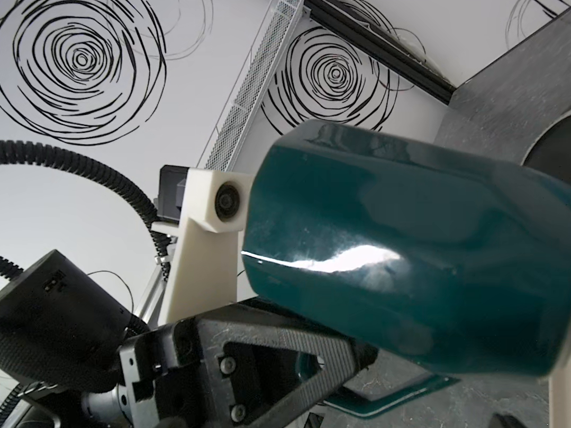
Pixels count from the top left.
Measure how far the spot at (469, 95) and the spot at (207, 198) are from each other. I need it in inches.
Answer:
25.1
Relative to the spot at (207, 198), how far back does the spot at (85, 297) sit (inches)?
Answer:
1.2
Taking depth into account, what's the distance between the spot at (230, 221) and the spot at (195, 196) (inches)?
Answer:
0.9
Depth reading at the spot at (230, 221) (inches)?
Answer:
8.1
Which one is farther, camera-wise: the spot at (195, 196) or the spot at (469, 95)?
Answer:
spot at (469, 95)
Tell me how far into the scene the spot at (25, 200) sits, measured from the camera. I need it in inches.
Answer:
28.0
